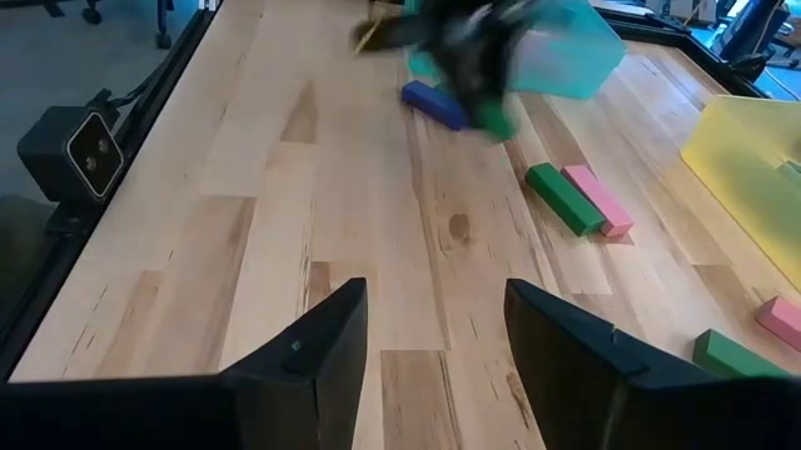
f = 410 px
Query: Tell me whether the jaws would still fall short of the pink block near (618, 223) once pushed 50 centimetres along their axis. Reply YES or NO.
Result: NO.
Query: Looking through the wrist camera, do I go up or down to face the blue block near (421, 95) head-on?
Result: Up.
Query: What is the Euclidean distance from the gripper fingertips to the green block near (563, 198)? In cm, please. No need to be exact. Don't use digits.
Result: Twenty-seven centimetres.
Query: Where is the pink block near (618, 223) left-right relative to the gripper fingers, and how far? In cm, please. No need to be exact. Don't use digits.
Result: Right by sixteen centimetres.
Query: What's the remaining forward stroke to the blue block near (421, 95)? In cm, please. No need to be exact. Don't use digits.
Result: Thirty-four centimetres.
